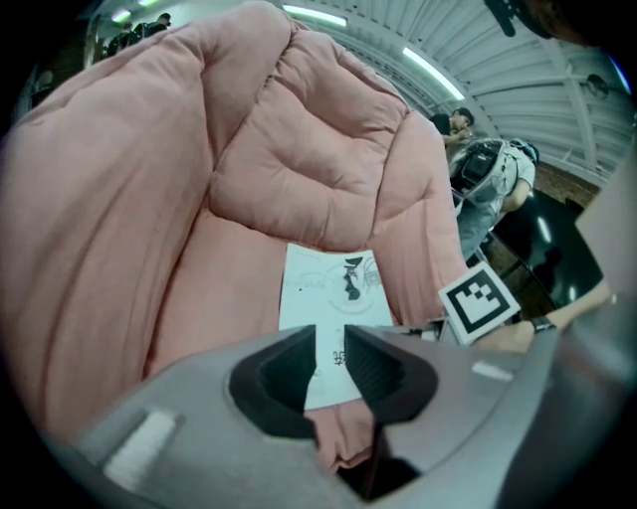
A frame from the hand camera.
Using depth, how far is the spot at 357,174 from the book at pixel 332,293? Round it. ~26 centimetres
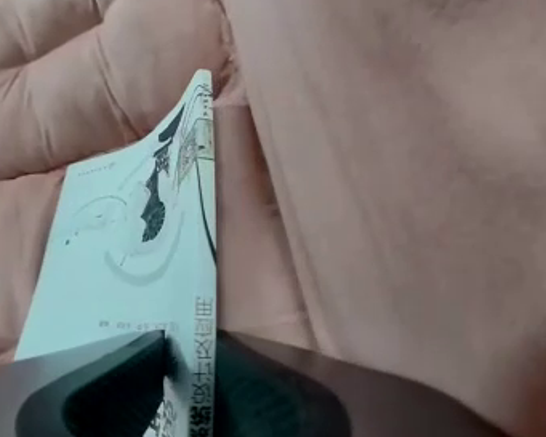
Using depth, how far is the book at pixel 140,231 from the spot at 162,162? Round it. ~5 centimetres
